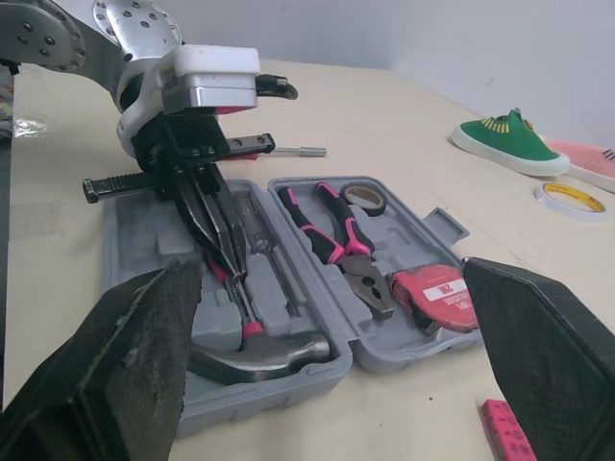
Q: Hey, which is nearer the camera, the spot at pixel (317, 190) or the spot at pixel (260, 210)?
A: The spot at pixel (260, 210)
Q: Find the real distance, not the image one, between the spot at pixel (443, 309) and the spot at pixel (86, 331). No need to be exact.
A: 23 centimetres
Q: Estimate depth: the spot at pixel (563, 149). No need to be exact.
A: 60 centimetres
